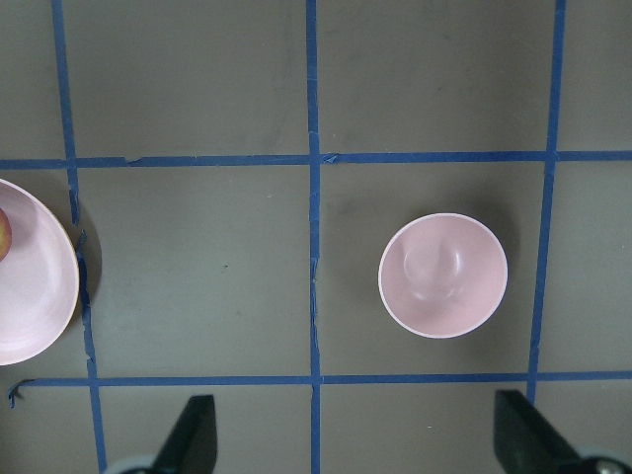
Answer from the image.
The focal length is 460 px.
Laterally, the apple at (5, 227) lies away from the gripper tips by 31.5 centimetres left.
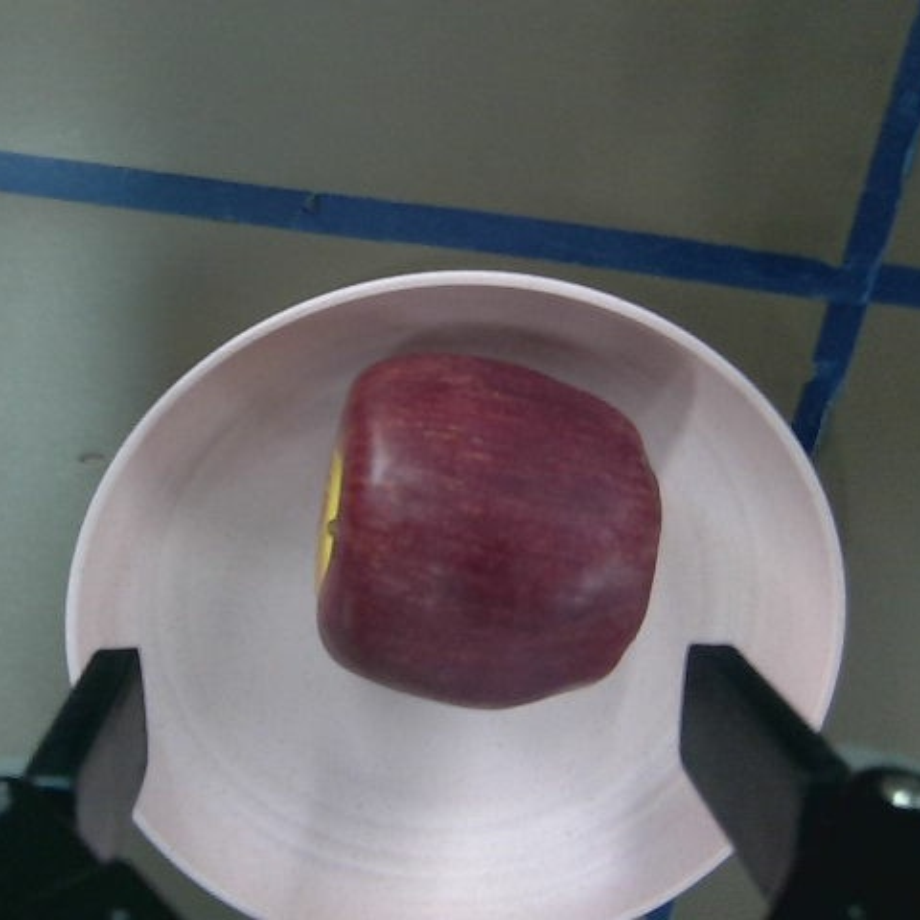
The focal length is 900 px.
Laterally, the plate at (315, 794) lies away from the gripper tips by 2.2 centimetres left.
